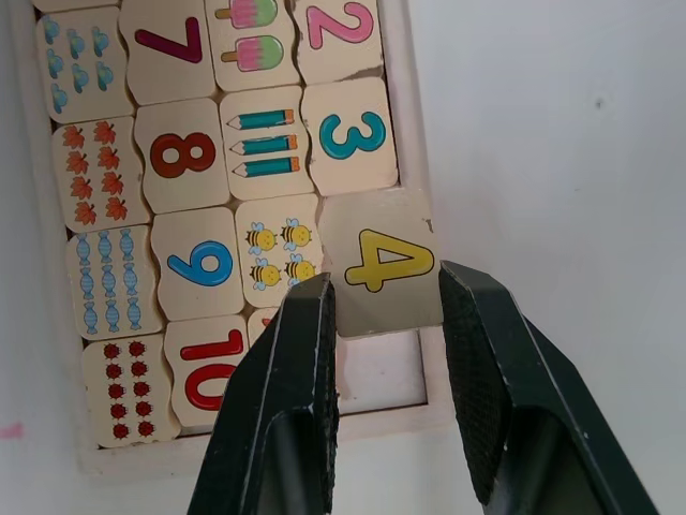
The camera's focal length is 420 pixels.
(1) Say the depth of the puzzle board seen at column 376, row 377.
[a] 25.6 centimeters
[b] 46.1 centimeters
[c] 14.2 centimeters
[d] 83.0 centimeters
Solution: c
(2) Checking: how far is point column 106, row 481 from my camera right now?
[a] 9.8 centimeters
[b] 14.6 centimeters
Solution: b
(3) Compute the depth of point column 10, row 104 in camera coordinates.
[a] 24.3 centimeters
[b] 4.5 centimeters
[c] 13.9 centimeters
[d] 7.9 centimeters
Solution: c
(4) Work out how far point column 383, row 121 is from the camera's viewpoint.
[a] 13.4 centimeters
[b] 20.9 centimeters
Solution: a
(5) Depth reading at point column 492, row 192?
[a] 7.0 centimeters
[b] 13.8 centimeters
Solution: b
